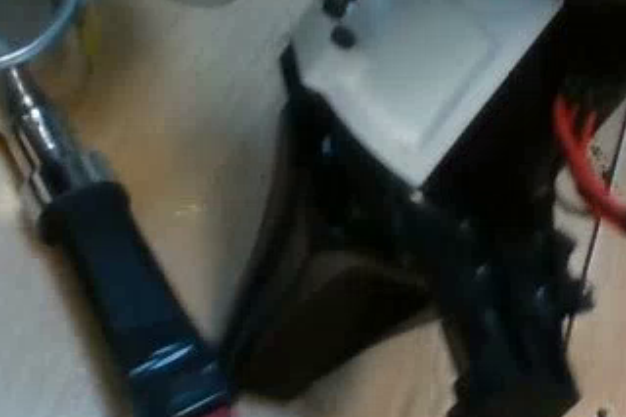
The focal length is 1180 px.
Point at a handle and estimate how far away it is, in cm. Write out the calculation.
Location: (177, 380)
Endpoints: (100, 323), (170, 286)
Span in the image = sqrt((170 - 100)**2 + (323 - 286)**2) = 79 px
Actual span ~ 2.0 cm
Distance from the camera = focal length * actual span / span in the image = 1180 * 2.0 / 79 = 29.9 cm
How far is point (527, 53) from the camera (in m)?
0.22
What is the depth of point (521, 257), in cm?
24.1
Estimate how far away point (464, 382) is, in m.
0.23
